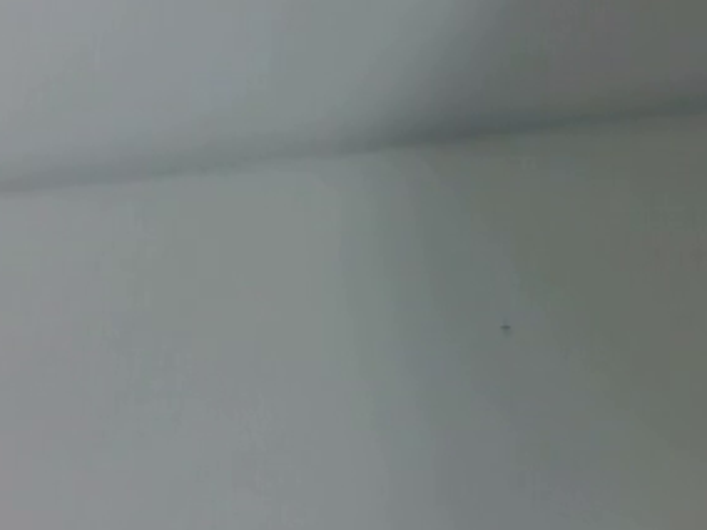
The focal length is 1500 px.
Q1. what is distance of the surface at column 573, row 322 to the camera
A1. 48.0 cm

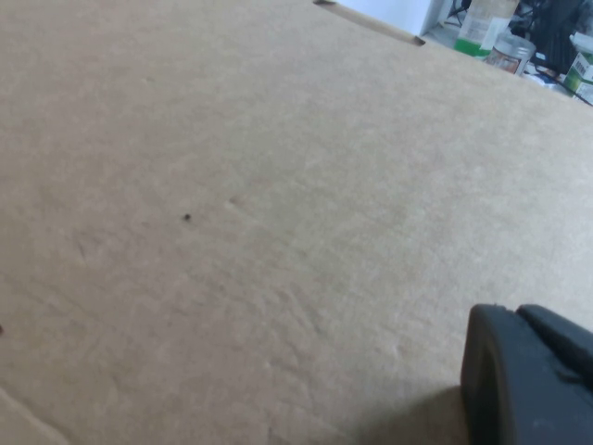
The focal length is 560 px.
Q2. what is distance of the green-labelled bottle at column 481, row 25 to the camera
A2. 187.9 cm

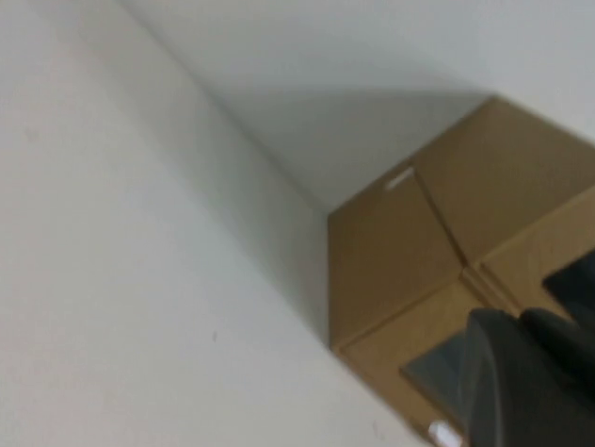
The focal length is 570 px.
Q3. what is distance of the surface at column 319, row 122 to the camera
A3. 73.1 cm

